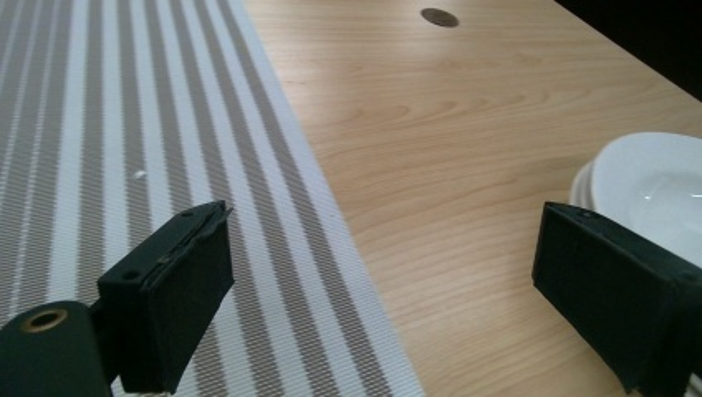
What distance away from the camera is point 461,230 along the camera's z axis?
0.234 metres

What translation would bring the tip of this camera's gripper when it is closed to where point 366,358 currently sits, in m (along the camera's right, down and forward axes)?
(-0.002, 0.069, 0.059)

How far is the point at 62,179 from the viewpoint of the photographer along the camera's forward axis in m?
0.203

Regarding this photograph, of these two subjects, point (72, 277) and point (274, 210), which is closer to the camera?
point (72, 277)

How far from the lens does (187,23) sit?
32.9 centimetres

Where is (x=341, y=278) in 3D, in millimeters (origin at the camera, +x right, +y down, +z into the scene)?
(-5, 44, 196)

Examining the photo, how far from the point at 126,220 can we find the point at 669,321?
0.728 ft

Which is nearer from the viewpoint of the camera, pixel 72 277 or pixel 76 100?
pixel 72 277

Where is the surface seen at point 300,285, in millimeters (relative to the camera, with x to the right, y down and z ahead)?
(-27, 46, 190)

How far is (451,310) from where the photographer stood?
0.197 m

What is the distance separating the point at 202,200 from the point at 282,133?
0.258ft

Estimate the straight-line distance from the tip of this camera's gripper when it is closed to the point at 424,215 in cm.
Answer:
12.9

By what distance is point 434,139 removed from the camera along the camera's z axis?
28.8 centimetres

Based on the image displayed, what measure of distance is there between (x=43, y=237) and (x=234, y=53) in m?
0.204

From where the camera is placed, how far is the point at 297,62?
1.058 ft

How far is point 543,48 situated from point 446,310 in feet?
1.291

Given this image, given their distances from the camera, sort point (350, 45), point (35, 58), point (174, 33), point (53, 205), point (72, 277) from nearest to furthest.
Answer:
point (72, 277) < point (53, 205) < point (35, 58) < point (174, 33) < point (350, 45)

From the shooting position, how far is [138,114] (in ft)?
0.807

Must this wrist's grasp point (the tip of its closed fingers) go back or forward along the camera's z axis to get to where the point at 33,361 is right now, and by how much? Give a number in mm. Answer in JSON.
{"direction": "back", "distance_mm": 65}

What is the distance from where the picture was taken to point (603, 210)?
0.195m

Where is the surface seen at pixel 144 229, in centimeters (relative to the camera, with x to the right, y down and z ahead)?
(-11.2, 1.6, 19.3)

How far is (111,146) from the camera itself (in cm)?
22.4

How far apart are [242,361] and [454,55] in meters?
0.358

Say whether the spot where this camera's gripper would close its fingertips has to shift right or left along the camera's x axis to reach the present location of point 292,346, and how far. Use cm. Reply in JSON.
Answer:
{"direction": "left", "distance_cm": 3.7}

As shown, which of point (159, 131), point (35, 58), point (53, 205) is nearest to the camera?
point (53, 205)

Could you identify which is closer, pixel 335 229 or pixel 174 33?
pixel 335 229
